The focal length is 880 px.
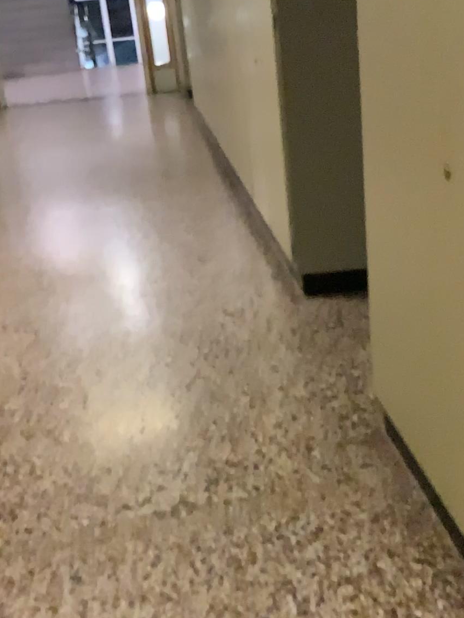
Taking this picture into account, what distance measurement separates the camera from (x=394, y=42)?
1930mm

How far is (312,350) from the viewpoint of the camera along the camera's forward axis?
11.2 feet

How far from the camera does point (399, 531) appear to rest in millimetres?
2250

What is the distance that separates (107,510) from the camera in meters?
2.51

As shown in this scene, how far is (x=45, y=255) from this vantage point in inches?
197

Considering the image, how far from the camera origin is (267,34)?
3769 mm

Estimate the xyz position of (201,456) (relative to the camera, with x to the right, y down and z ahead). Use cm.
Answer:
(-10, 46, 274)

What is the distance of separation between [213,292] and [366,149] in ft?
6.80

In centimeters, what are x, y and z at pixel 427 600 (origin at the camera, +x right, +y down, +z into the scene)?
(45, 68, 198)

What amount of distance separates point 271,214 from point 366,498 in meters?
2.07

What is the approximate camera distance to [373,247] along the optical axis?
2.21 metres

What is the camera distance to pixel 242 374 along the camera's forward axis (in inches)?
129

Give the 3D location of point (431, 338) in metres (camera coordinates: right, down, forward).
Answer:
(0.47, 0.07, 2.04)

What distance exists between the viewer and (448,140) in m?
1.79
